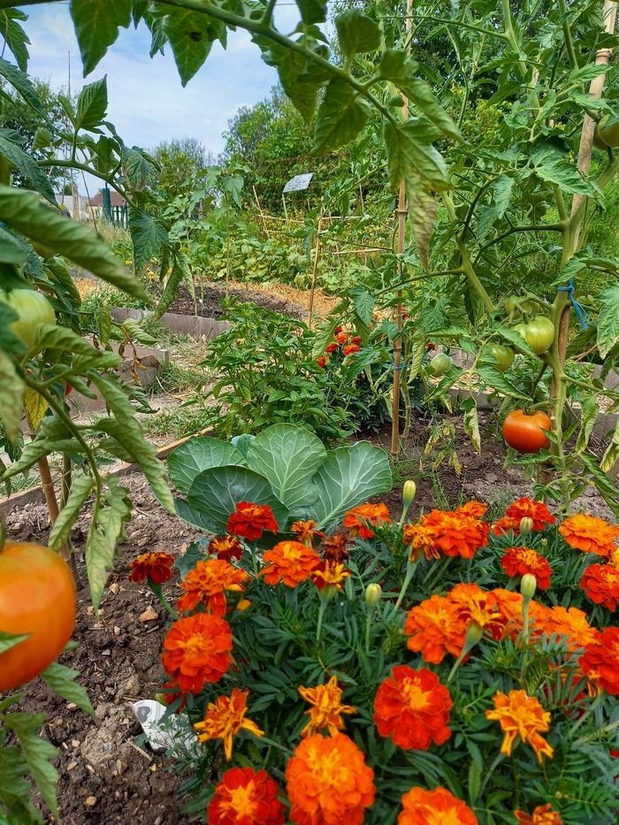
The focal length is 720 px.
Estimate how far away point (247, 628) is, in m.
0.674
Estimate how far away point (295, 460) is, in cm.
95.5
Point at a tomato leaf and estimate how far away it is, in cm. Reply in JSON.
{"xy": [133, 439], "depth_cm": 49.1}
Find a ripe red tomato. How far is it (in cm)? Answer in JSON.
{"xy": [526, 431], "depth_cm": 100.0}
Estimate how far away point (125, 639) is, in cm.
96.1
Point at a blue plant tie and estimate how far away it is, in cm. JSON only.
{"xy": [575, 303], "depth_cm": 94.8}
